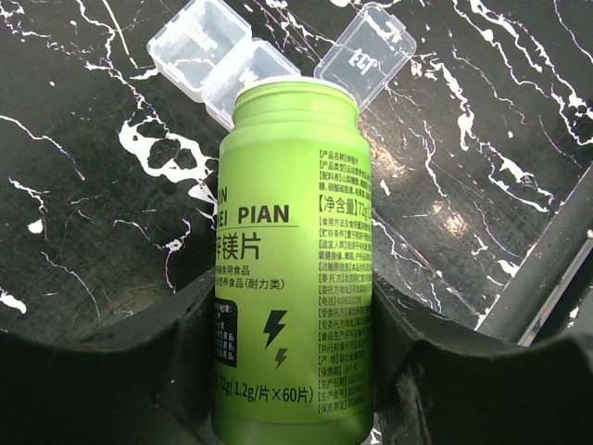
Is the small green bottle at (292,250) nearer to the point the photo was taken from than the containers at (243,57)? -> yes
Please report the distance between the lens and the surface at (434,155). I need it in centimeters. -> 19.6 centimeters
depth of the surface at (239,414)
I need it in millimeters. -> 93 millimeters
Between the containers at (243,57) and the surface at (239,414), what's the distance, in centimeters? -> 13.5 centimeters
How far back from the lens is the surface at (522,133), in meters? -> 0.210 meters
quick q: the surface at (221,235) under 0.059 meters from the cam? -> no
